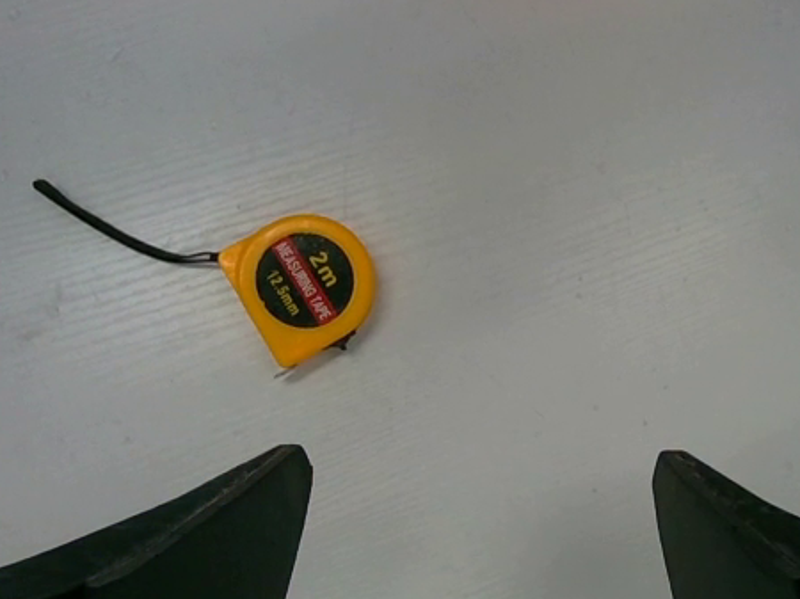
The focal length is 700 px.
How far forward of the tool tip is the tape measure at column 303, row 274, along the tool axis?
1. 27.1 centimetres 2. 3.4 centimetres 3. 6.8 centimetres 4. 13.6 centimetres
4
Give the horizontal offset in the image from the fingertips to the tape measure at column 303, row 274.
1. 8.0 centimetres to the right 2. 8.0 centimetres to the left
2
